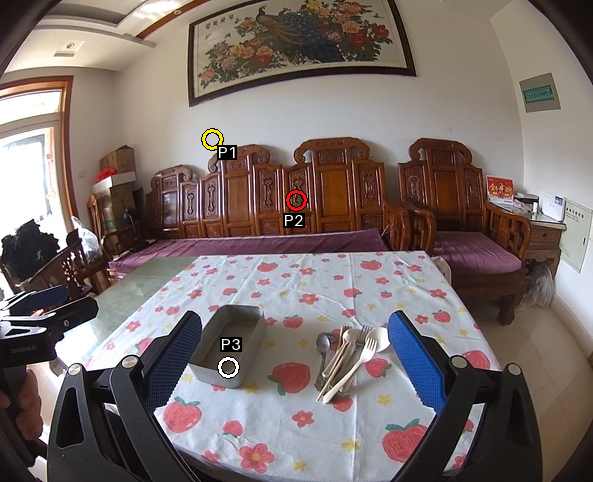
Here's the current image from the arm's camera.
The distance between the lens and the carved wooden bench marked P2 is 1.5 meters.
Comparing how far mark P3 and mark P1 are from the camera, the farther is mark P1.
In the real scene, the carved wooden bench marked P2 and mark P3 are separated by 1.3 meters, point to point.
